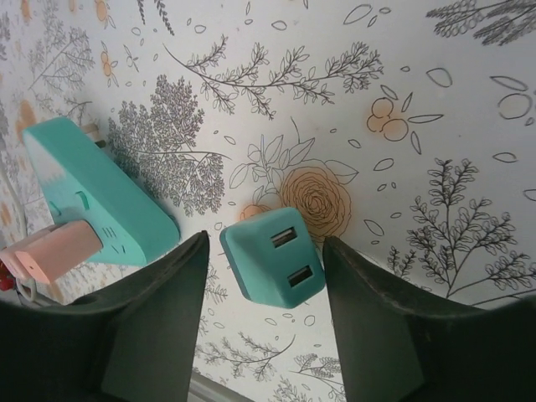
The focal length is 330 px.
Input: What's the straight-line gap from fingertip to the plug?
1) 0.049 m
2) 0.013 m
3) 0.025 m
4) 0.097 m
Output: 2
